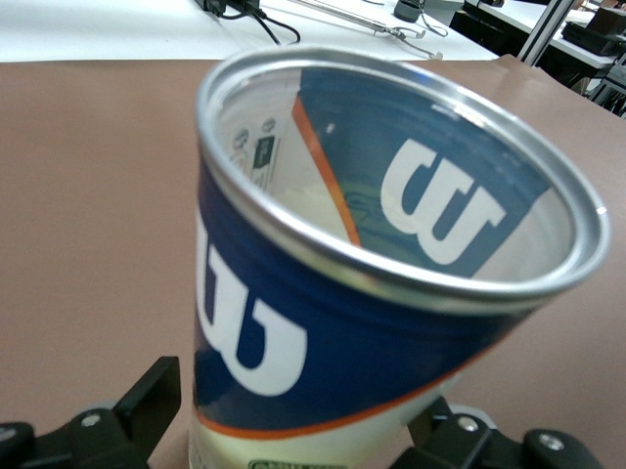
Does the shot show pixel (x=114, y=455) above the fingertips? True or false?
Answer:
false
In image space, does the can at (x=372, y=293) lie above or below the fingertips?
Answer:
above
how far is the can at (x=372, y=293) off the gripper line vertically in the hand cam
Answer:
up: 6.1cm
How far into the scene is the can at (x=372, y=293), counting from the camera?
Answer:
around 6.4cm
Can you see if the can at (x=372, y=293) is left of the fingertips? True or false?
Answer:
false
